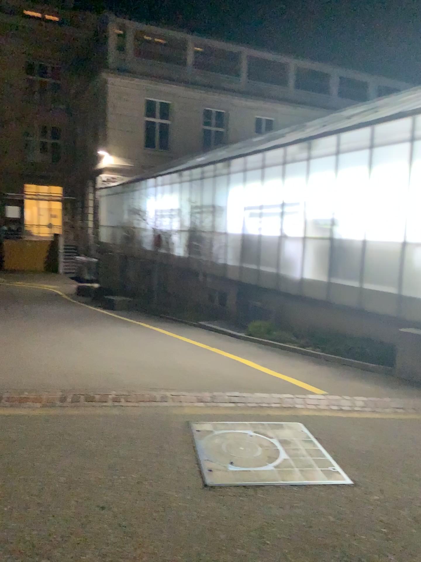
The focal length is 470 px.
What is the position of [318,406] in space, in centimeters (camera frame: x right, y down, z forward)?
(112, 136, 483)

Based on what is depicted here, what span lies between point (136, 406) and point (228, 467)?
140 cm

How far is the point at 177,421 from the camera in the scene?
4273 millimetres

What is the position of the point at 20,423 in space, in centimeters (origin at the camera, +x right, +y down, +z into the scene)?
(-164, 128, 401)

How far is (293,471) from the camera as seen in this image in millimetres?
3453

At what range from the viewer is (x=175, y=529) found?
107 inches

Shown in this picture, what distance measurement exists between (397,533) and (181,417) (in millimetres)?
2112

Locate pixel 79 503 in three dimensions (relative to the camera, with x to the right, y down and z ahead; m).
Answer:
(-0.82, 1.43, 2.93)

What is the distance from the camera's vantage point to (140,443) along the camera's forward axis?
12.4 feet

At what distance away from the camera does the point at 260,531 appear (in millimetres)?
2748

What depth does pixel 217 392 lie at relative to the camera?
4.98 metres

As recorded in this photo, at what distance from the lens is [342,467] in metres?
3.59

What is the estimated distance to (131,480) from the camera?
10.5 ft

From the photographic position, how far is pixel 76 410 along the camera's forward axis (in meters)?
4.35
